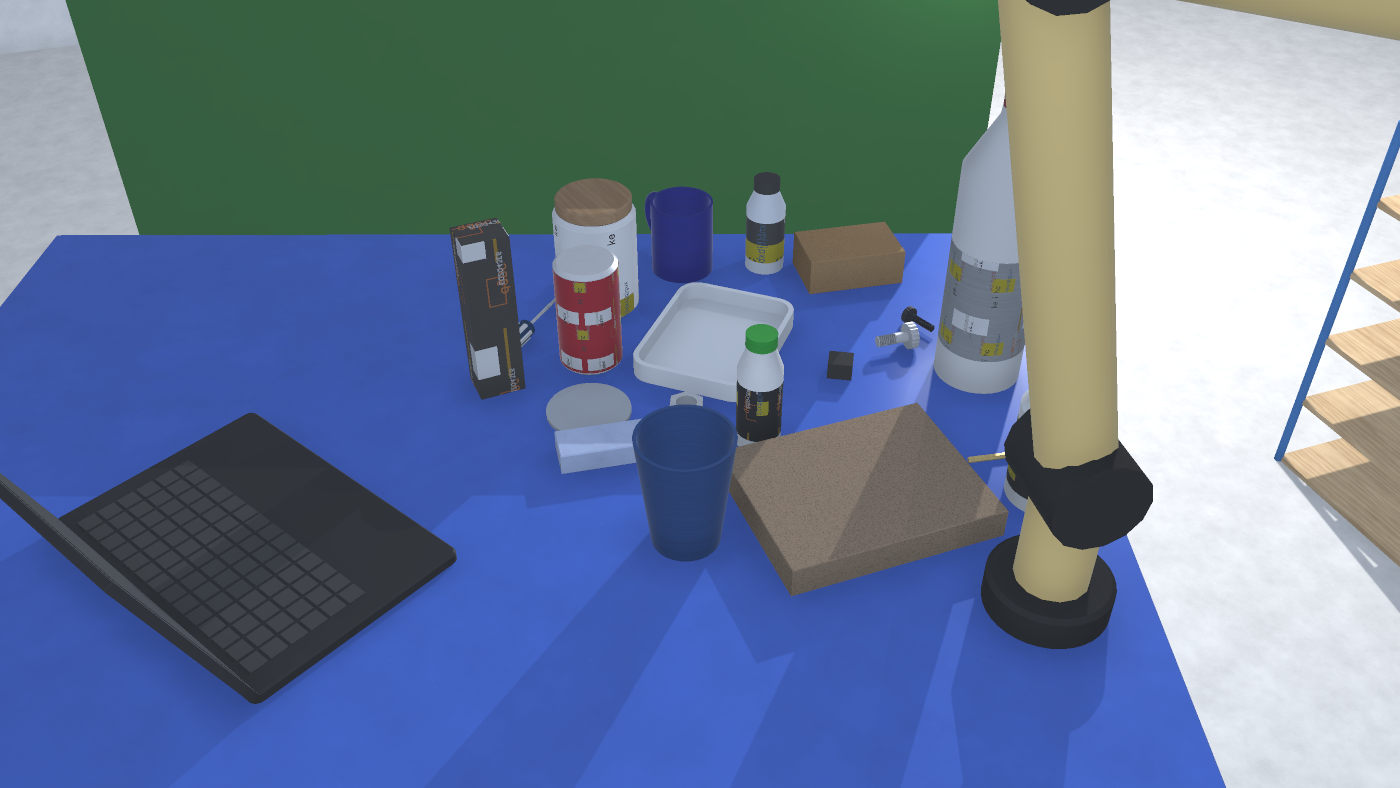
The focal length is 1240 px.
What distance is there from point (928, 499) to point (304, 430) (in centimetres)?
60.6

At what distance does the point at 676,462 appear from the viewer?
1096mm

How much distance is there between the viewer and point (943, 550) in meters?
1.09

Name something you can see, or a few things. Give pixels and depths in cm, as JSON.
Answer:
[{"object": "cup", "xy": [685, 493], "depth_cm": 101.9}, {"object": "bolt", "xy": [903, 337], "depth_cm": 132.0}]

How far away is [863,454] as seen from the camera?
3.764 feet

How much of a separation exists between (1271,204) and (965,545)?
254.7cm

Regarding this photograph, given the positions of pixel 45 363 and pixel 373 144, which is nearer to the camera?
pixel 45 363

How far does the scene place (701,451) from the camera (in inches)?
42.84

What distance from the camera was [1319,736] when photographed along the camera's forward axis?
1906 millimetres

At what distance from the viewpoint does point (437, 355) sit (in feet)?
4.34

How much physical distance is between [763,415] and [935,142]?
68.9 centimetres

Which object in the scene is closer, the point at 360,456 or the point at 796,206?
the point at 360,456

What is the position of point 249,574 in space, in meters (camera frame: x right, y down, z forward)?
(-0.380, 0.152, 1.051)

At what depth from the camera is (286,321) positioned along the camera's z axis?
4.508 ft

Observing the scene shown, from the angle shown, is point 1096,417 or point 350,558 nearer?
point 1096,417

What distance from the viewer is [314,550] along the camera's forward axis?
107.5 centimetres

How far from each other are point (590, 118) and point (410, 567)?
0.81 meters

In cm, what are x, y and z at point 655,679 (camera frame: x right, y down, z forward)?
(-3.5, 22.5, 97.9)
